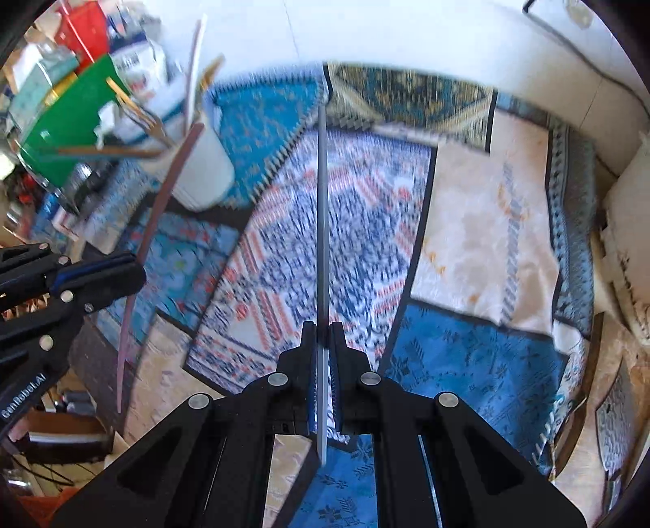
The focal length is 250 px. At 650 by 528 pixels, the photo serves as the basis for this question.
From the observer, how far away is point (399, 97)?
0.278m

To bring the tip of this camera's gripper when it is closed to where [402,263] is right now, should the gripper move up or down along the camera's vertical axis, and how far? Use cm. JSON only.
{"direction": "up", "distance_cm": 4.1}

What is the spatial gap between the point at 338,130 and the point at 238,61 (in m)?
0.247

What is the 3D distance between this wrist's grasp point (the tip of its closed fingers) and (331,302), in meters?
0.082

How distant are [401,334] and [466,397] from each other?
0.268ft

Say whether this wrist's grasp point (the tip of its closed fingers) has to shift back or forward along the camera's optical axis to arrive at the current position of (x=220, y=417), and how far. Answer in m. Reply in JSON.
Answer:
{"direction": "back", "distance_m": 0.066}

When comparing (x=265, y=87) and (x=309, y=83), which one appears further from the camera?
(x=265, y=87)

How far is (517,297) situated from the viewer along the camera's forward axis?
17.8cm

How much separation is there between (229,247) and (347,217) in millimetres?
125

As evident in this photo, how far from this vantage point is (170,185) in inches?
4.32

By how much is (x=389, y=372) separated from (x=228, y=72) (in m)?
0.524

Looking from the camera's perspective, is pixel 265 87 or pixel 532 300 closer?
pixel 532 300

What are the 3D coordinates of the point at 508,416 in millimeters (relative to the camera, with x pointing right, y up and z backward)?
(167, -129, -141)

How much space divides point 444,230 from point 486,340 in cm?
11.0

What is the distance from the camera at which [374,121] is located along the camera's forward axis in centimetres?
29.1

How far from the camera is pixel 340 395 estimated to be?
2.95 inches

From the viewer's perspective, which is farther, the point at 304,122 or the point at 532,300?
the point at 304,122

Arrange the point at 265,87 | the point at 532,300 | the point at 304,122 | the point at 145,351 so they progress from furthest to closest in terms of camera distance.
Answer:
the point at 265,87 → the point at 304,122 → the point at 145,351 → the point at 532,300

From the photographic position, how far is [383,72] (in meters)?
0.258

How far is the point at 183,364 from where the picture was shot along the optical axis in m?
0.213

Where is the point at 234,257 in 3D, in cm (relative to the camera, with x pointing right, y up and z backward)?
(-8.5, 1.1, -24.7)

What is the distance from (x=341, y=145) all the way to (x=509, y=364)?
298mm

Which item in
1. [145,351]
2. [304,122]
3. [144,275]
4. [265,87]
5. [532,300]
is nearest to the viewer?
[144,275]

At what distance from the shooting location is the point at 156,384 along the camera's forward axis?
209 millimetres

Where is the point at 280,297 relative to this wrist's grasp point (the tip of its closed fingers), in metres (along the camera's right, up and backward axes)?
(-0.034, 0.011, -0.093)

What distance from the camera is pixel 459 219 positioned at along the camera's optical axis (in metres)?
0.217

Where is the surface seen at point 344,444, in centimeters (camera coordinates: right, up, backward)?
(2.2, -14.2, -16.5)
